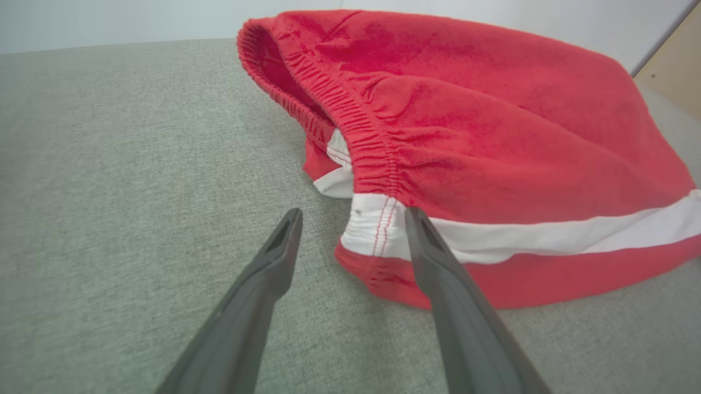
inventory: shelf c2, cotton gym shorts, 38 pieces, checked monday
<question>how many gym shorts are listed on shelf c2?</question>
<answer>there are 38 pieces listed.</answer>
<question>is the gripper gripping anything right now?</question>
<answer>no, its fingers are apart</answer>
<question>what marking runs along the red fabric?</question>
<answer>there's a white stripe running along it near the lower edge.</answer>
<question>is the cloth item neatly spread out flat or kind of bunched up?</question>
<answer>it's loosely bunched and folded over itself.</answer>
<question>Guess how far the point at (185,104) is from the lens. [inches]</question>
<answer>7.2</answer>
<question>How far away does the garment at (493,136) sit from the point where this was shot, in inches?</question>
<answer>4.9</answer>
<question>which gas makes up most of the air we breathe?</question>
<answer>nitrogen makes up most of the air, at about 78 percent.</answer>
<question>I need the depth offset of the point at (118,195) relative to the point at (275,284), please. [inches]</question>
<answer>1.9</answer>
